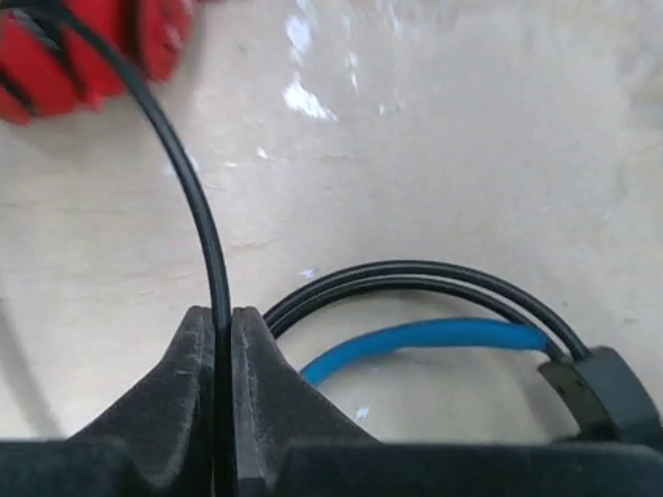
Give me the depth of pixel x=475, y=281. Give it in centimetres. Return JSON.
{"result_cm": 31.9}
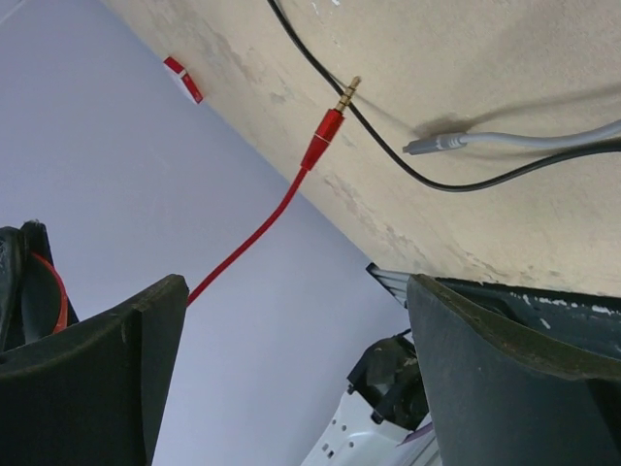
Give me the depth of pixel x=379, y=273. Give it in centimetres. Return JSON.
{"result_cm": 73.2}
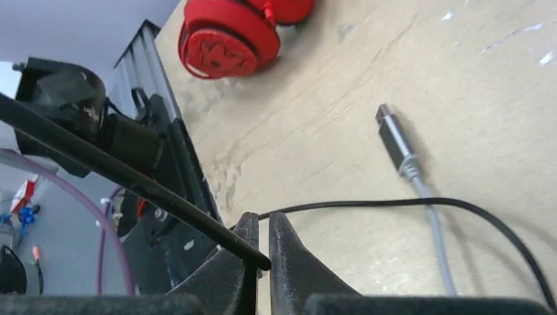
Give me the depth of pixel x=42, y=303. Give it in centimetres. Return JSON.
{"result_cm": 3.3}
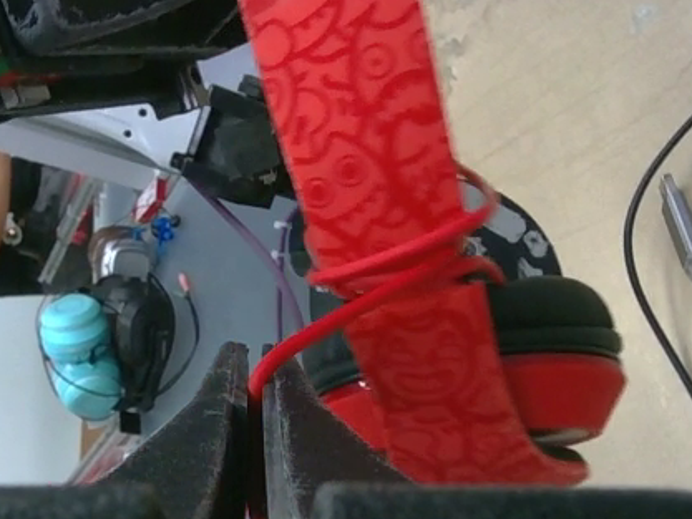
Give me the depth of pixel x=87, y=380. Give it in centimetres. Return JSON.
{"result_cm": 79.4}
